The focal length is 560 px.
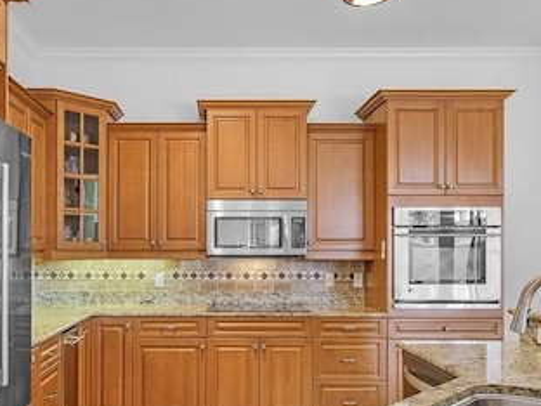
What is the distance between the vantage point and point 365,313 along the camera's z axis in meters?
4.12

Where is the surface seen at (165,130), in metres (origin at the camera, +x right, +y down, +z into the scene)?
(-0.82, -0.55, 4.40)

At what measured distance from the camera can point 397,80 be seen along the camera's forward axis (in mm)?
4833

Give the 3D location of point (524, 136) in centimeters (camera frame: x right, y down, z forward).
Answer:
(212, -54, 490)

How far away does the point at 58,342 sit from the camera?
10.1ft

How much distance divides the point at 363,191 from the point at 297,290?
3.16 ft

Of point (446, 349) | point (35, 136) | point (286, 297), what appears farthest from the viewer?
point (286, 297)

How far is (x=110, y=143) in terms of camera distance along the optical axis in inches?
172

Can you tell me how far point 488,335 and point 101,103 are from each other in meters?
3.30

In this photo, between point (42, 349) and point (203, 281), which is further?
point (203, 281)

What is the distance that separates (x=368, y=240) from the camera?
438 cm

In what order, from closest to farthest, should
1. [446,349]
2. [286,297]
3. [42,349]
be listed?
1. [446,349]
2. [42,349]
3. [286,297]

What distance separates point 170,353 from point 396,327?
1634 mm

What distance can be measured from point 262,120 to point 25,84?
190 centimetres

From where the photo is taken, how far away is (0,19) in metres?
2.35

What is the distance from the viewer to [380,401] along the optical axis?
13.1 ft

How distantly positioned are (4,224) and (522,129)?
429 cm

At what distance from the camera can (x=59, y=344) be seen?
10.2 ft

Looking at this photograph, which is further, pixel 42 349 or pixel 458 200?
pixel 458 200

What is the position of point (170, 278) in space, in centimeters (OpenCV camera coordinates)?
(-84, 63, 462)

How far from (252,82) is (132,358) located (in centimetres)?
241

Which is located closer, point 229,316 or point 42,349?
point 42,349

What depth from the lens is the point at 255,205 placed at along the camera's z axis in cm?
427
